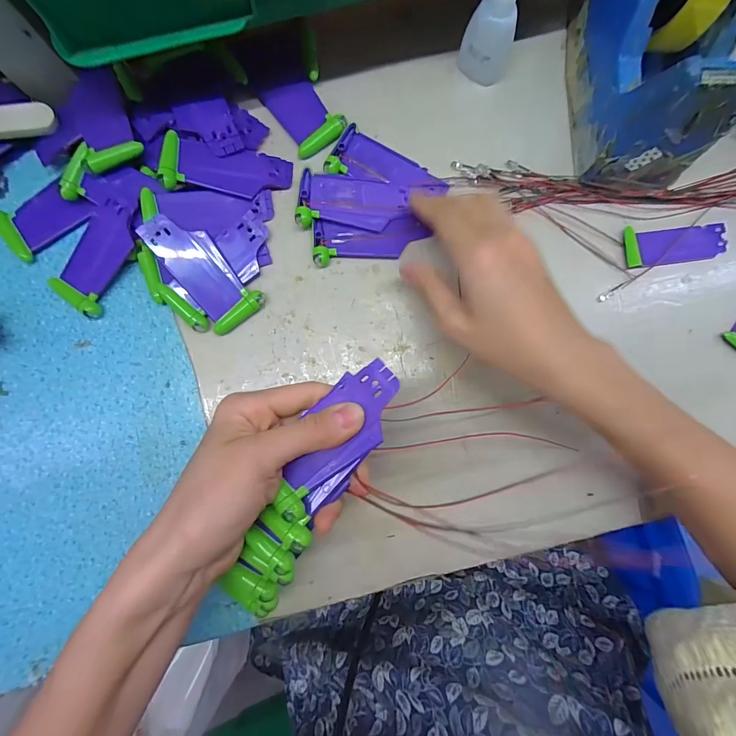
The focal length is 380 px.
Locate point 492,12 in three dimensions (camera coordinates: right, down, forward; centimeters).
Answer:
(8.3, -23.8, 25.4)

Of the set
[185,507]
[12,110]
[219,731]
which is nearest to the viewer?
[185,507]

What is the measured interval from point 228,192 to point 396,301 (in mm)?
147

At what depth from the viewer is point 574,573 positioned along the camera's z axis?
1.173 feet

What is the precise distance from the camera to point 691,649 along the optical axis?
211mm

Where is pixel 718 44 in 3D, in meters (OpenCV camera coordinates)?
(0.224, -0.207, 0.243)

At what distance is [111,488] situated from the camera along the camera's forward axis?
0.899ft

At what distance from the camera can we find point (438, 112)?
0.977ft

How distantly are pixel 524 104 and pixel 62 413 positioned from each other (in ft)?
1.403

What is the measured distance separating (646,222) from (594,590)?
0.318 m

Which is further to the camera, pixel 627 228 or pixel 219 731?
pixel 219 731

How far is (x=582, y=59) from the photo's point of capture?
0.282 m

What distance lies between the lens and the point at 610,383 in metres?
0.207

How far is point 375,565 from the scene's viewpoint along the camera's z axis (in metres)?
0.277

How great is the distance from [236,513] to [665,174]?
0.360 metres

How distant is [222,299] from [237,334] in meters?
0.027

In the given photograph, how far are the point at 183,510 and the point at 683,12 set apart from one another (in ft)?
1.269

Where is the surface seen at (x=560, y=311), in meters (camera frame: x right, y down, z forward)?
(0.110, -0.032, 0.218)

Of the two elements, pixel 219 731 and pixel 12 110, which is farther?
pixel 219 731

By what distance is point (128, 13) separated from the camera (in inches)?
8.91

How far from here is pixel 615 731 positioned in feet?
0.754

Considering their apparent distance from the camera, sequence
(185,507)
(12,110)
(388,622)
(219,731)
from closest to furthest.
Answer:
(185,507)
(12,110)
(388,622)
(219,731)

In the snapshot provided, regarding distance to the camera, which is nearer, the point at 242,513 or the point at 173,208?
the point at 242,513
